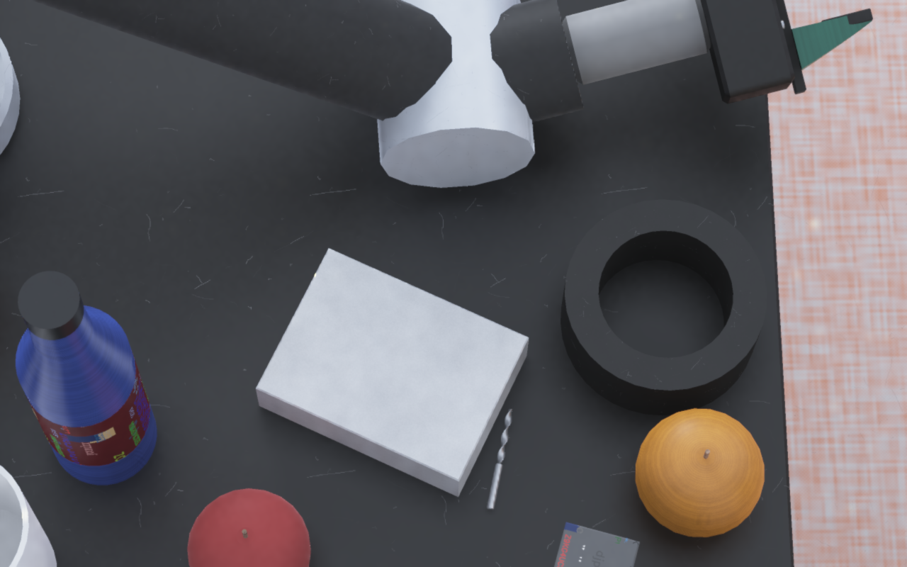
Give me the depth of the box located at x=392, y=371. [meters] Round it. Answer in JSON. -> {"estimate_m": 1.4}
Distance of pixel x=861, y=375 from the lens? [meters] Round it. Answer in JSON. -> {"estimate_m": 2.2}
Distance from the bottle located at x=83, y=383 to the box located at x=392, y=371? [meters] Round it. Answer in JSON. -> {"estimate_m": 0.2}
In this picture, how far from the camera is the bottle located at x=83, y=383? [meters] Round it. Answer in JSON. -> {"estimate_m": 1.3}
Check whether the distance from the camera to pixel x=694, y=354 is below 0.7 m. Answer in JSON. -> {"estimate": false}
Let me know the depth of pixel x=828, y=33. [meters] Round it. Answer in JSON. -> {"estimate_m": 1.5}
